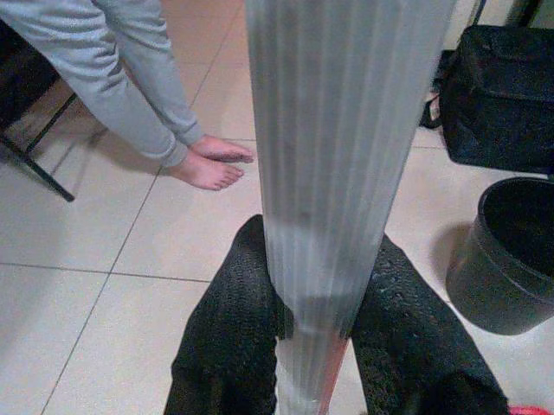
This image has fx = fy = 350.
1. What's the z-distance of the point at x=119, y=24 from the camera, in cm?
88.1
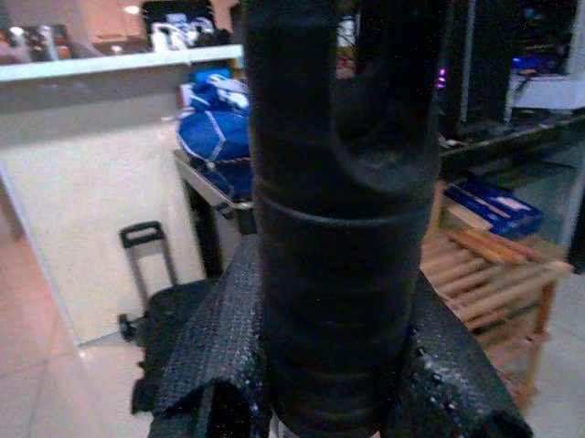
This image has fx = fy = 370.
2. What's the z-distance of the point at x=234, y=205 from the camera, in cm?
76.9
